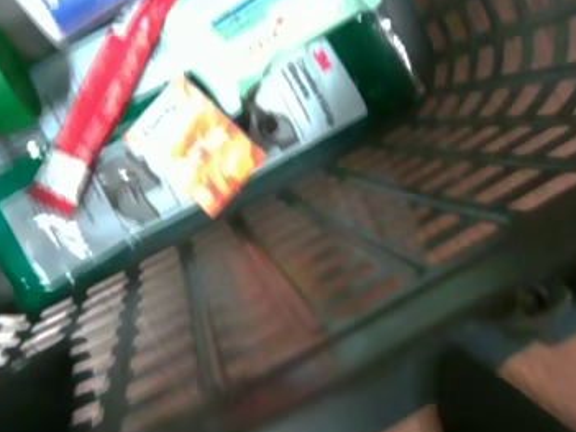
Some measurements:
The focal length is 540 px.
Prompt: If this photo were mirrored by mistake, on which side of the orange packet at (202, 148) would the red tube appear, left or right?
Response: Right.

Prompt: To have a horizontal scan of the image reach the orange packet at (202, 148) before the red tube, should it begin at the left or right edge?
Response: Right.

